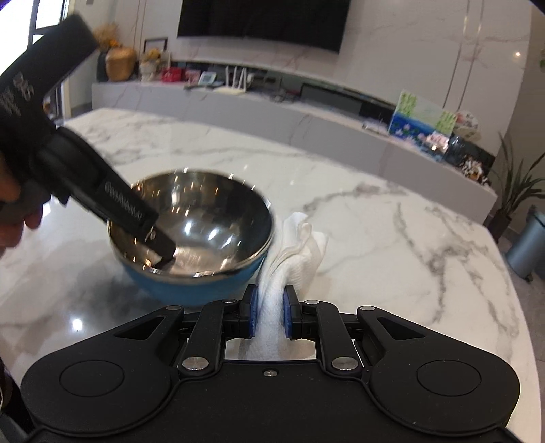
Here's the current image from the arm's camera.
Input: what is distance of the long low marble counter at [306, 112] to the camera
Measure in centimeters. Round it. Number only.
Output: 130
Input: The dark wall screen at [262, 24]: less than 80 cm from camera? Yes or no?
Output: No
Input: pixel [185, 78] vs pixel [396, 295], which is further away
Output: pixel [185, 78]
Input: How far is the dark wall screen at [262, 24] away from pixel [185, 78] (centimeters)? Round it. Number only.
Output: 79
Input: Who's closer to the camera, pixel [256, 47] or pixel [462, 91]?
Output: pixel [462, 91]
